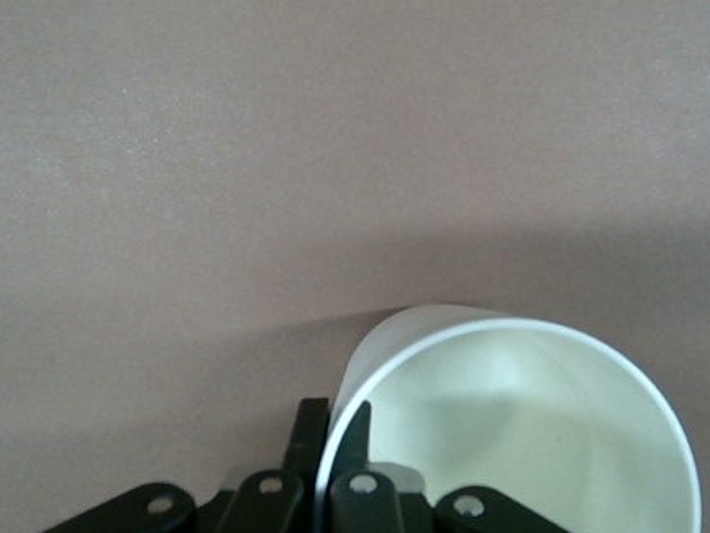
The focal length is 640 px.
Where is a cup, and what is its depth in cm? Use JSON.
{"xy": [525, 409], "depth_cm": 19.8}
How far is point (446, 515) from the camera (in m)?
0.109
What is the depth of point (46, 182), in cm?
19.7
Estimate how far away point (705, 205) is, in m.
0.206
